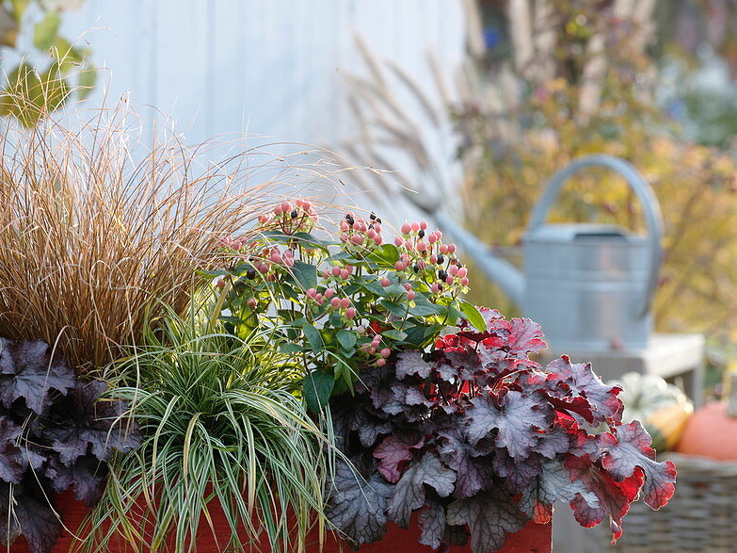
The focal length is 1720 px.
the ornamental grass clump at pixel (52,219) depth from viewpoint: 1.6 m
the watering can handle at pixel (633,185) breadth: 0.2 m
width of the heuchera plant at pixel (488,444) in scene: 0.3 m
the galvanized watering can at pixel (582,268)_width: 0.4 m
